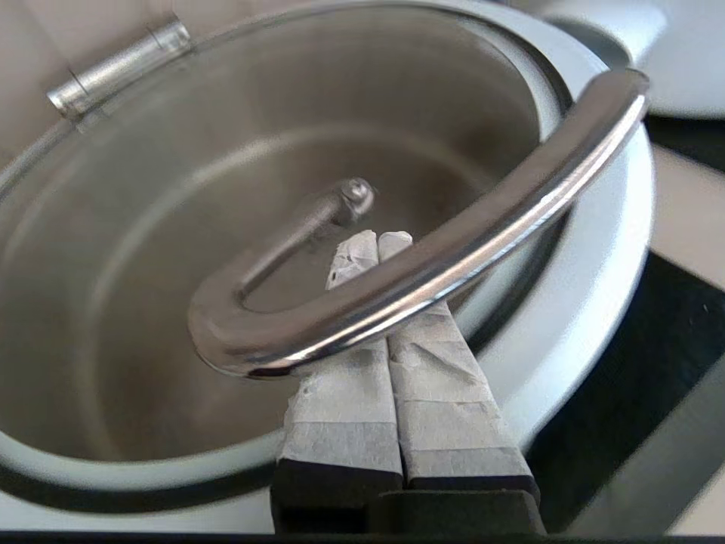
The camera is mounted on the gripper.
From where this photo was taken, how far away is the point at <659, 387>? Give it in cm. 27.9 centimeters
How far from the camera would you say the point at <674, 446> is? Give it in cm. 26.1 centimeters
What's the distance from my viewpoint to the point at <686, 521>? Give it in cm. 24.1 centimeters
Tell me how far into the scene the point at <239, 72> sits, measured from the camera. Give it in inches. 13.6 inches
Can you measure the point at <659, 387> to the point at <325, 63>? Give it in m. 0.282 meters
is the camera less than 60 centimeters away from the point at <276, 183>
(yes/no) yes
